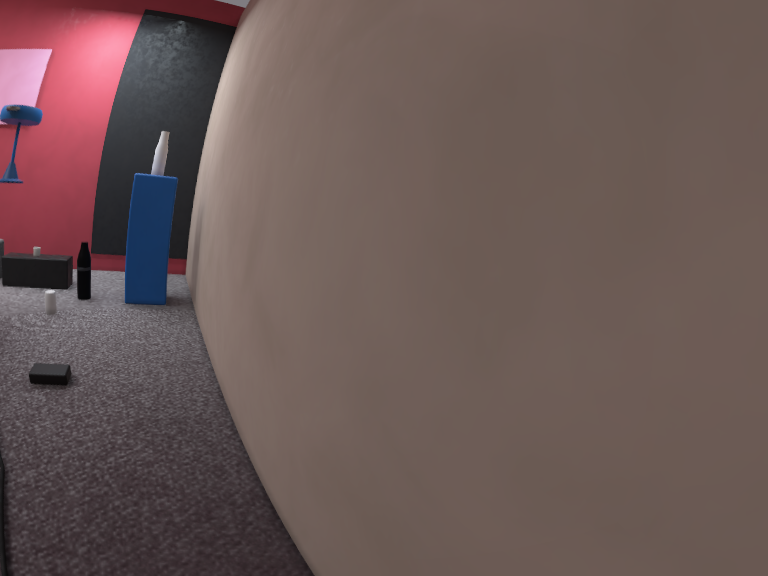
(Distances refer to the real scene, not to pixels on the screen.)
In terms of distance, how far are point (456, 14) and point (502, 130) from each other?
0.629ft

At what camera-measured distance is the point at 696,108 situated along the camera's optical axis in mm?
143

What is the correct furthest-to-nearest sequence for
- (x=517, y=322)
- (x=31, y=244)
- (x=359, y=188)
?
1. (x=31, y=244)
2. (x=359, y=188)
3. (x=517, y=322)

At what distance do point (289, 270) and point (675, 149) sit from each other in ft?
2.073

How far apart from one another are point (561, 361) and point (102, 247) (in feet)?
11.103

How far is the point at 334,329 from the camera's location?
50.7 cm

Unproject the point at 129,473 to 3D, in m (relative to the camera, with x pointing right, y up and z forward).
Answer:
(-0.708, -0.516, 0.682)

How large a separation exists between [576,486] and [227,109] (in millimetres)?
2174

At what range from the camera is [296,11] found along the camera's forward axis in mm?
852

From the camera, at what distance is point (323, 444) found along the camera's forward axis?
1.738ft

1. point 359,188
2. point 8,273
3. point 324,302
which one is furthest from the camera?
point 8,273

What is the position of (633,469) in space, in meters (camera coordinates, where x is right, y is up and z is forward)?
(0.175, -0.127, 0.175)

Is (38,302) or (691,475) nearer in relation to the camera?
(691,475)

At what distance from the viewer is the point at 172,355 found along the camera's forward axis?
1.415 meters

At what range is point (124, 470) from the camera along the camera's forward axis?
684 millimetres

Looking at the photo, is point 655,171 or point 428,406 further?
point 428,406

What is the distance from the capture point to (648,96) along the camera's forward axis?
171mm

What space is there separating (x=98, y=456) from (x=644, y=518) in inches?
46.90

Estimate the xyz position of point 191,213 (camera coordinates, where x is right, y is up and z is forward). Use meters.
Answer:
(-1.753, 0.678, 2.772)

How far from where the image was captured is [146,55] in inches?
81.14

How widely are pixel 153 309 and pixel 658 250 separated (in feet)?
7.860

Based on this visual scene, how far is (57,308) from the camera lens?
4.739 ft
